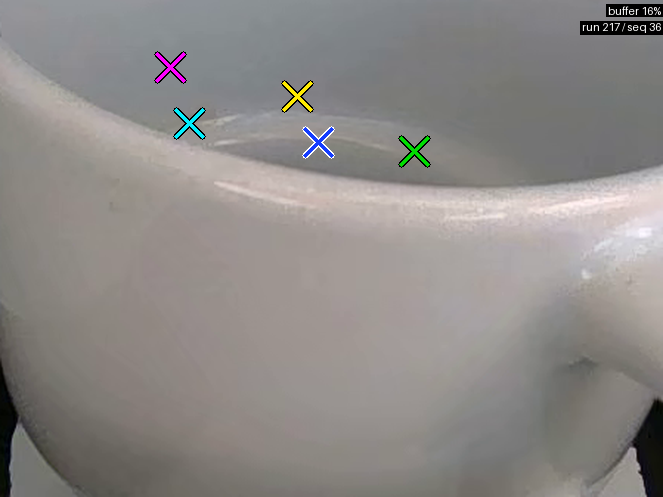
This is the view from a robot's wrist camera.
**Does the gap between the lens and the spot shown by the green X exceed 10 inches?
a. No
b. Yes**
a

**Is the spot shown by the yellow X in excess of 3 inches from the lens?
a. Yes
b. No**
a

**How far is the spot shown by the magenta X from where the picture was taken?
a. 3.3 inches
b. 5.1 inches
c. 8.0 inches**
b

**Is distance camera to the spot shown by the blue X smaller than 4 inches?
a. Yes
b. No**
b

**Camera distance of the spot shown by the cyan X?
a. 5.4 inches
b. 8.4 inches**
a

